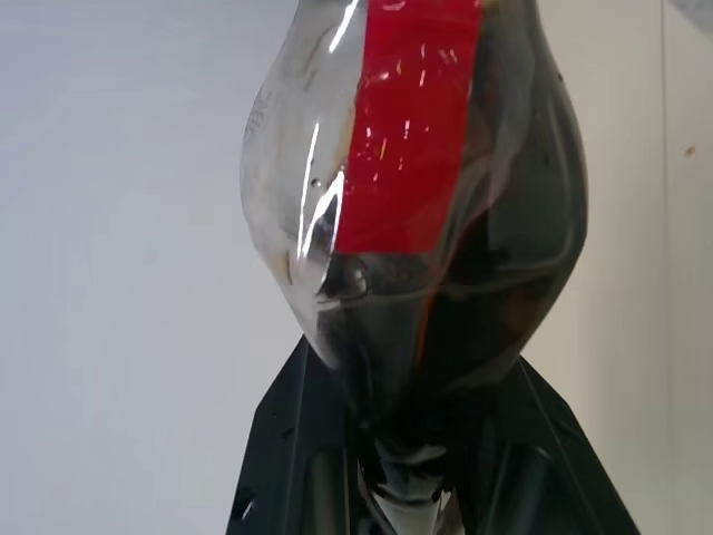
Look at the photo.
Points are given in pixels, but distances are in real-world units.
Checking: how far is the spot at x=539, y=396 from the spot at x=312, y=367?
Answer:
Taking depth into account, the spot at x=539, y=396 and the spot at x=312, y=367 are 4 centimeters apart.
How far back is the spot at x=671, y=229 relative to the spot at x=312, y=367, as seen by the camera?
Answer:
In this image, the spot at x=671, y=229 is behind the spot at x=312, y=367 by roughly 16 centimeters.
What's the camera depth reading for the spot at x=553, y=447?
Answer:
Measured from the camera, the spot at x=553, y=447 is 6 centimeters away.
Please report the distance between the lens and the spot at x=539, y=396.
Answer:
The distance between the camera and the spot at x=539, y=396 comes out to 7 centimeters.
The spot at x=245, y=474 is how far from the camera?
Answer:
The distance between the lens and the spot at x=245, y=474 is 6 centimeters.
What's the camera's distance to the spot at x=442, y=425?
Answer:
The spot at x=442, y=425 sits 7 centimeters from the camera.
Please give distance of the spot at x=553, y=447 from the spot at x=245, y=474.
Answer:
Measured point to point, the spot at x=553, y=447 and the spot at x=245, y=474 are 4 centimeters apart.
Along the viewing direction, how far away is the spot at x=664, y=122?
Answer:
The distance from the camera to the spot at x=664, y=122 is 25 centimeters.
